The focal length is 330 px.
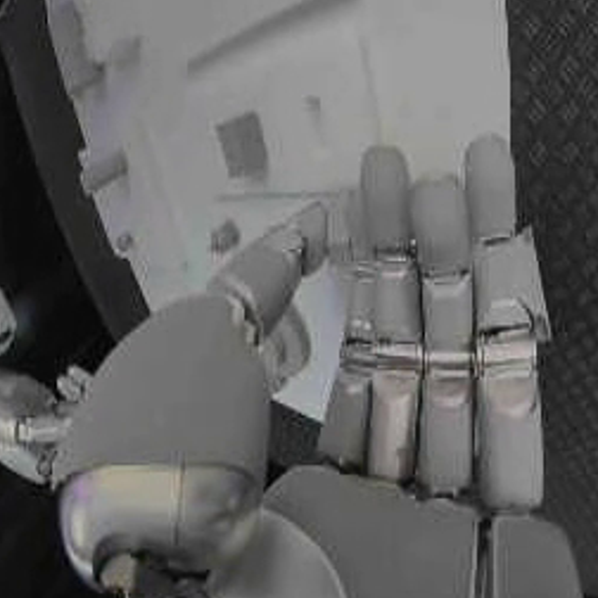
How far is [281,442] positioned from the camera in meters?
0.343

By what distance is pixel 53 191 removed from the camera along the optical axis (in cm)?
46.8

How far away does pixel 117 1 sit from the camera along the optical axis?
15.5 cm

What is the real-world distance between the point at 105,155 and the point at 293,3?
0.241 metres

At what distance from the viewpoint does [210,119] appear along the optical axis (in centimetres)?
16.7

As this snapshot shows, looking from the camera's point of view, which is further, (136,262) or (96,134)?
(136,262)

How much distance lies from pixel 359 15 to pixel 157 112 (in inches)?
5.88

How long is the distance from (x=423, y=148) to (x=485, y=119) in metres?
0.026

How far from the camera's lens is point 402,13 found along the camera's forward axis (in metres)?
0.094

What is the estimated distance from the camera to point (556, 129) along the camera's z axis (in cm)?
8.6

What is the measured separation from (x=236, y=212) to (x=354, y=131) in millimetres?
96

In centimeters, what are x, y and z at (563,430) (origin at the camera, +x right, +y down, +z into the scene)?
(14.6, 6.0, 13.6)

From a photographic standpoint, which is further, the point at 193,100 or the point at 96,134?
the point at 96,134

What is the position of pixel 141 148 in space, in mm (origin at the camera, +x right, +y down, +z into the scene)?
(-117, -89, 211)

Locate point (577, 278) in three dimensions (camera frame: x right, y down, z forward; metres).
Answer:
(0.117, -0.006, 0.103)

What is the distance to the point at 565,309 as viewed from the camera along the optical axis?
0.368 ft

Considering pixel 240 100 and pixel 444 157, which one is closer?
pixel 444 157

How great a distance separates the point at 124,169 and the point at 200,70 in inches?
4.31

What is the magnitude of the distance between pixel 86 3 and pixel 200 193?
156mm

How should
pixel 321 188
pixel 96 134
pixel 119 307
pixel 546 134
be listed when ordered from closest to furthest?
pixel 546 134, pixel 321 188, pixel 96 134, pixel 119 307

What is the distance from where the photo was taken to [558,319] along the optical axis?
11.6 cm

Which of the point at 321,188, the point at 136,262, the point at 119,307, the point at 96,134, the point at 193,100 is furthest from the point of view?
the point at 119,307

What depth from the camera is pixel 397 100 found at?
111 millimetres
